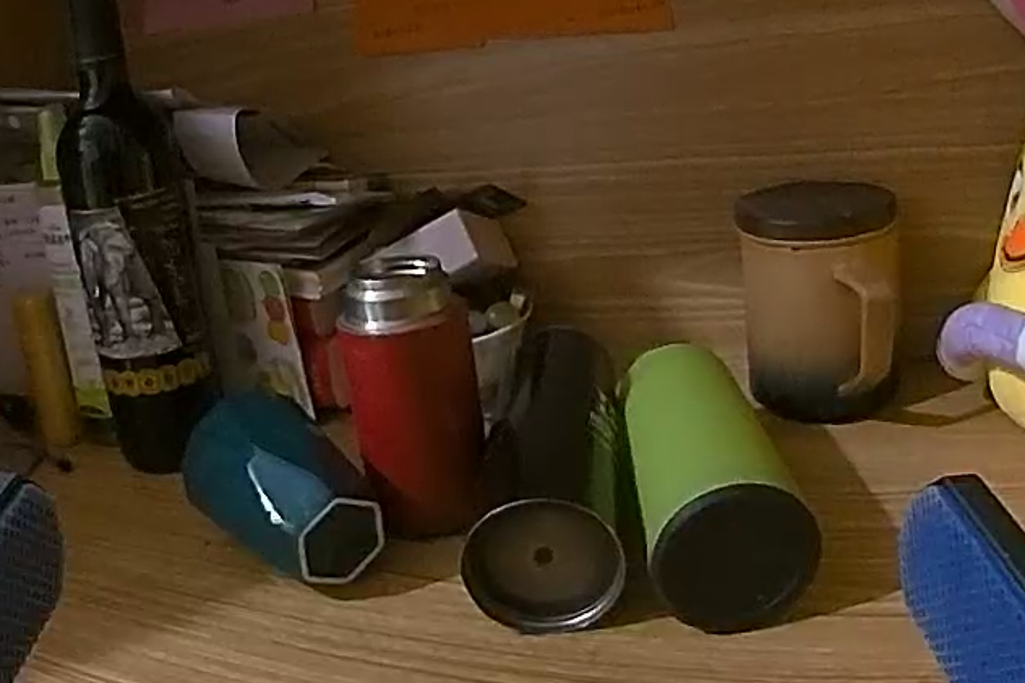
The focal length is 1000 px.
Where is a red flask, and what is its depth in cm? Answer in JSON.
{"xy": [406, 391], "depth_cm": 44.8}
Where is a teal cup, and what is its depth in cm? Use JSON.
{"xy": [274, 489], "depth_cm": 42.8}
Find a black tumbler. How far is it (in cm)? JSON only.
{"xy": [547, 506], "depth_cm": 37.0}
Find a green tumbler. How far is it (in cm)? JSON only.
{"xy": [714, 484], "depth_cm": 35.3}
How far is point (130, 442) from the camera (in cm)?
56.4
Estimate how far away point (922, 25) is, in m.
0.532
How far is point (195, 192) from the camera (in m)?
0.614
